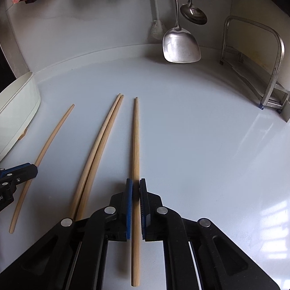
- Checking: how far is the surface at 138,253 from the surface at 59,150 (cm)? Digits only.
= 15.8
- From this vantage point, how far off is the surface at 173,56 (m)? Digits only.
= 0.272
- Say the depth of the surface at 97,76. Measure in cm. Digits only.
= 28.5
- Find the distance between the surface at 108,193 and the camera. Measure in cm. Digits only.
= 12.6
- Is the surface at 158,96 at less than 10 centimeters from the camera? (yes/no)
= no
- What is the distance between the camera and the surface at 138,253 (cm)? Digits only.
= 8.9
